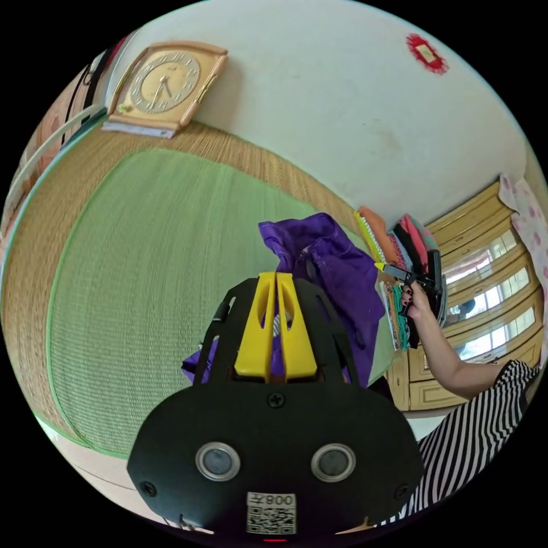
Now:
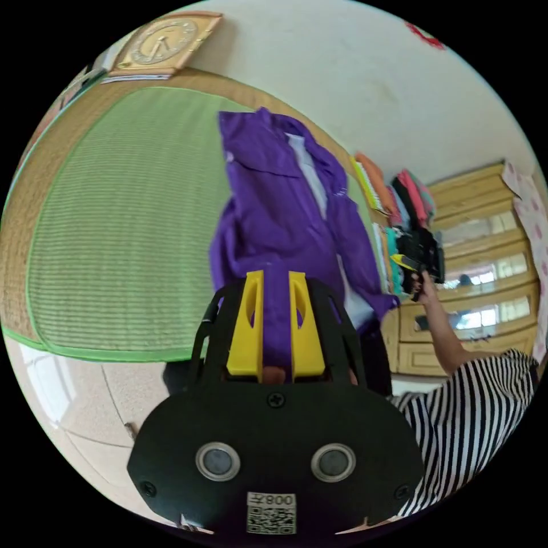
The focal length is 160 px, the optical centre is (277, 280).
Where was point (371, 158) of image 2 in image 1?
[374, 210]
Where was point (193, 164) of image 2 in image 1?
[209, 276]
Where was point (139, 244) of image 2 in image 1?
[172, 374]
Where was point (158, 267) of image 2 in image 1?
hidden
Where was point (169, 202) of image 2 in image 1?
[192, 328]
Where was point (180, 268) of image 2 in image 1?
hidden
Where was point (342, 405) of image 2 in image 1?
on the gripper
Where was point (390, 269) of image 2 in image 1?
[397, 327]
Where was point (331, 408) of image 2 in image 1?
on the gripper
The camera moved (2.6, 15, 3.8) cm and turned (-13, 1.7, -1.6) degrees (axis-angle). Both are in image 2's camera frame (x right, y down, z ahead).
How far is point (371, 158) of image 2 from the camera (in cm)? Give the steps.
Match in image 1: (374, 210)
Lens distortion: too large to triangulate
Depth ~ 81.0 cm
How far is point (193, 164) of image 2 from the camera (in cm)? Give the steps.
Match in image 1: (209, 276)
Lens distortion: too large to triangulate
Depth ~ 23.9 cm
